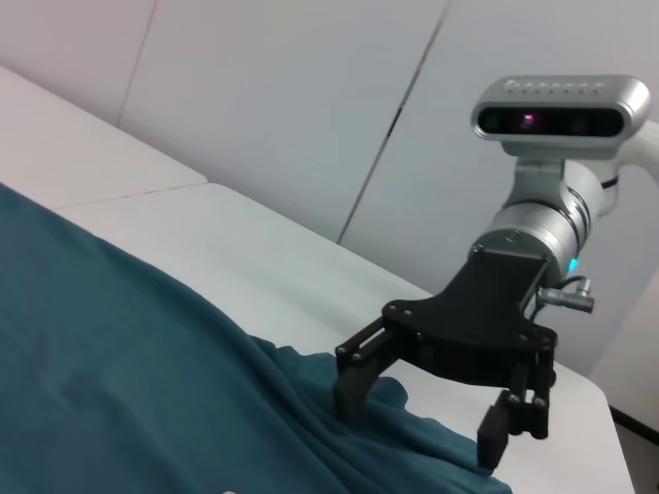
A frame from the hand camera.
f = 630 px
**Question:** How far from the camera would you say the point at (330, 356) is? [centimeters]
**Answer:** The point at (330, 356) sits about 52.5 cm away.

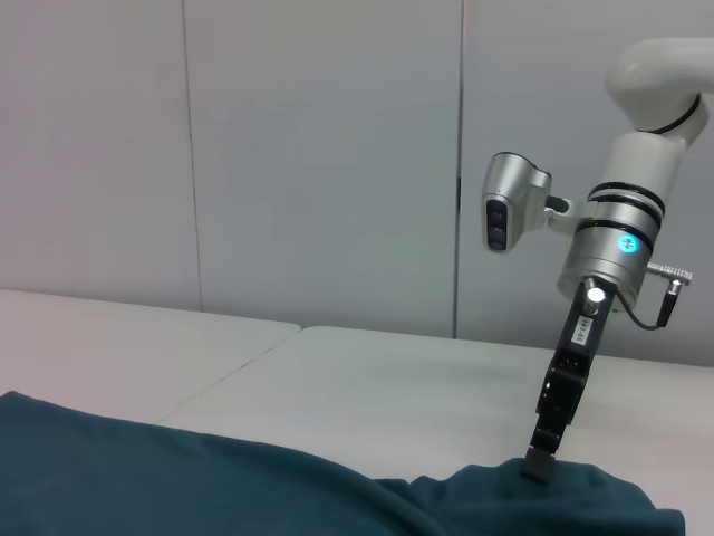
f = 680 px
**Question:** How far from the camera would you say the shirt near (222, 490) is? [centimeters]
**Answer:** The shirt near (222, 490) sits about 47.6 cm away.

